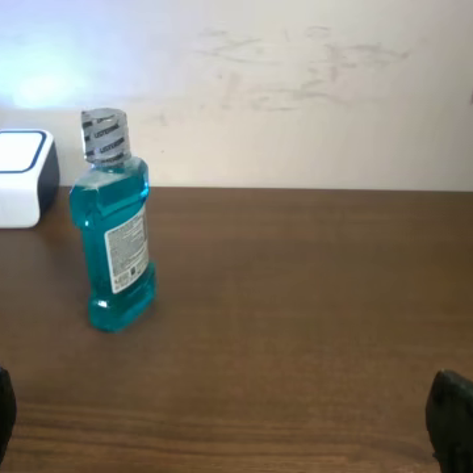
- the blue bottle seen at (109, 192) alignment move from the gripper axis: Left 7.8 cm, then down 2.6 cm
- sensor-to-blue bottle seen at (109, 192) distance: 30.1 cm
